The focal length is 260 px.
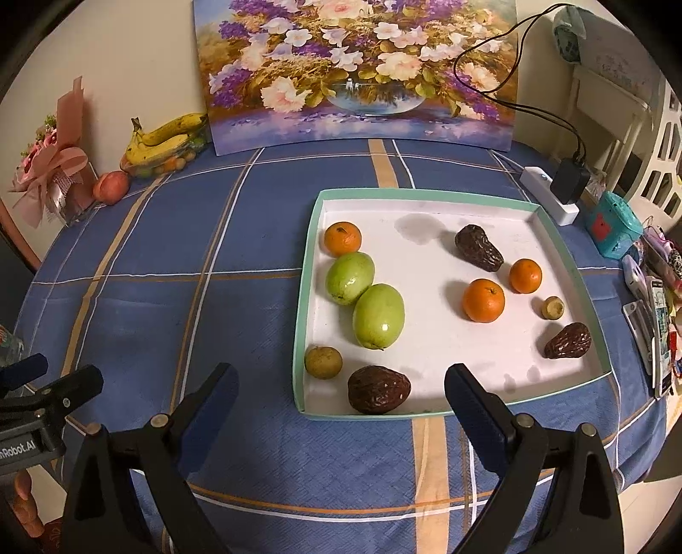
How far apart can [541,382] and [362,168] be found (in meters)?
0.344

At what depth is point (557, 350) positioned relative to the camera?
172 mm

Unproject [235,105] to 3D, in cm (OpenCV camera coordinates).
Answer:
(-18.9, -34.2, 35.7)

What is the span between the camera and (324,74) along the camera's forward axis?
326 millimetres

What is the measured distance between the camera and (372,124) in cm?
39.3

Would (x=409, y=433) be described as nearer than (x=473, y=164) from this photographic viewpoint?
Yes

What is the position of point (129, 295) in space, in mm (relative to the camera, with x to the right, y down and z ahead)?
(-268, 2, 253)

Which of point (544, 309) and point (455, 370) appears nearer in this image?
point (455, 370)

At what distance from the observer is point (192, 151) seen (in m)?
0.420

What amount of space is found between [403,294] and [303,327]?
9.4cm

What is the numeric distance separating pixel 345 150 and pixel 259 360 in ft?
1.150

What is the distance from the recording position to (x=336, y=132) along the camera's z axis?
0.406m

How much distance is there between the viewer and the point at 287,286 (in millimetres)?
247

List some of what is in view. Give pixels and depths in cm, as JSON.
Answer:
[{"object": "wrinkled dark fruit", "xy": [378, 389], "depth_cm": 16.4}, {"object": "tray", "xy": [301, 341], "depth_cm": 19.5}, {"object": "bench", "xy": [171, 298], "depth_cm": 24.6}]

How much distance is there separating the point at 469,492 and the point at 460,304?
0.542 ft

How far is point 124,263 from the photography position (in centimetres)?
28.6

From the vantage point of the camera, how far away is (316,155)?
380 mm

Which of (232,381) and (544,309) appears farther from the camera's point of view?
(544,309)
